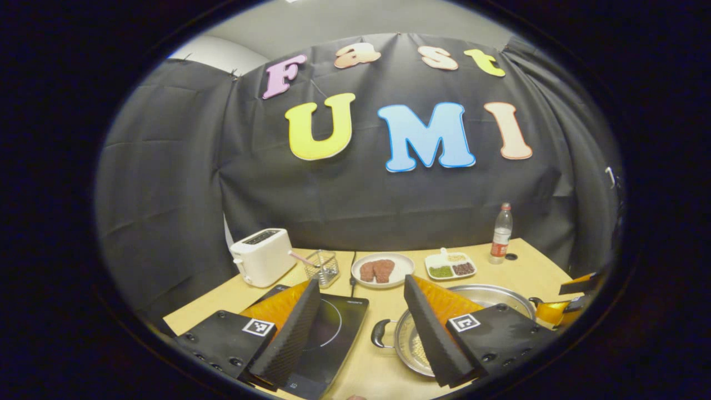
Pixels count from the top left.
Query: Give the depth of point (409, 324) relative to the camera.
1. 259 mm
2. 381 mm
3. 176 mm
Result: 1
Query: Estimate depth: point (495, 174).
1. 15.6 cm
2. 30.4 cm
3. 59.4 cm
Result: 3
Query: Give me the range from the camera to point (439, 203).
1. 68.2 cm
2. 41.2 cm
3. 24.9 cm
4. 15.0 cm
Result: 1
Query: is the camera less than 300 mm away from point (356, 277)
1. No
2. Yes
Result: 1
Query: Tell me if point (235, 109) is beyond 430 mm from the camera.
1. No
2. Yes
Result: 2
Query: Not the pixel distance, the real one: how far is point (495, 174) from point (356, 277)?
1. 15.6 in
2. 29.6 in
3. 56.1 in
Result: 2
